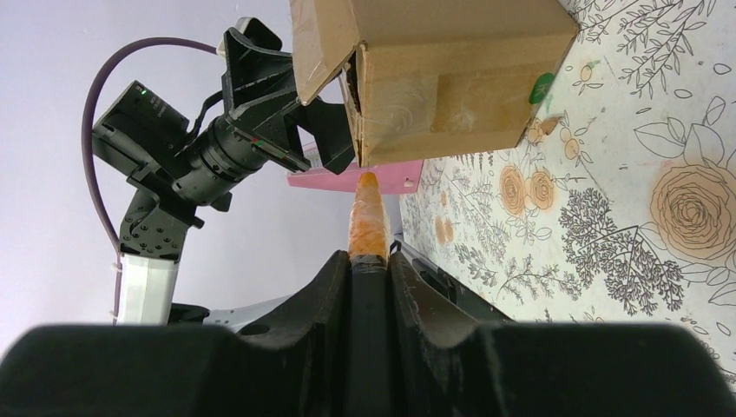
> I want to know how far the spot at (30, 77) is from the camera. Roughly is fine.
Somewhere near 29 inches.
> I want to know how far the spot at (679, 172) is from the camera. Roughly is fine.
Somewhere near 6 inches.
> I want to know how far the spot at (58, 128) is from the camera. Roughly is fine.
Somewhere near 30 inches.
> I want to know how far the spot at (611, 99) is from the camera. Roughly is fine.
Somewhere near 7 inches.
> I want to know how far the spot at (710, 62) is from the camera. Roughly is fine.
Somewhere near 5 inches.
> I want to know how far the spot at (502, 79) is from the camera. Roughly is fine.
Somewhere near 8 inches.
